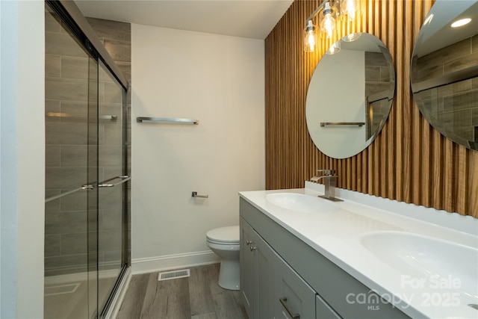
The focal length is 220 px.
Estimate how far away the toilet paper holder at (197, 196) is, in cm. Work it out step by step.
Edges: (191, 194), (208, 195)
True size: about 18.0 cm
Apparent size = sqrt((208 - 191)^2 + (195 - 194)^2) = 17 px
Depth = focal length * true size / apparent size = 220 * 18.0 / 17 = 232.9 cm
